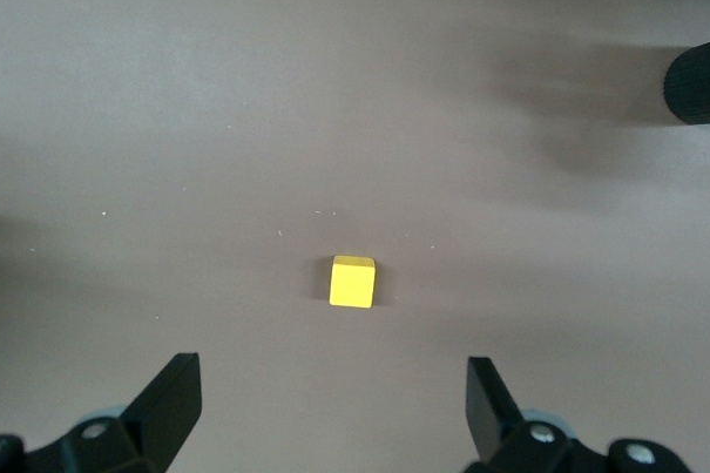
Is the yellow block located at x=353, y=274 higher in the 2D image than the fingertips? yes
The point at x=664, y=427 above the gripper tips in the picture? no
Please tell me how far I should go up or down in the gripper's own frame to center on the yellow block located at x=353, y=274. down: 65 millimeters
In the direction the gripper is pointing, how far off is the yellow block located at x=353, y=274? 359 millimeters
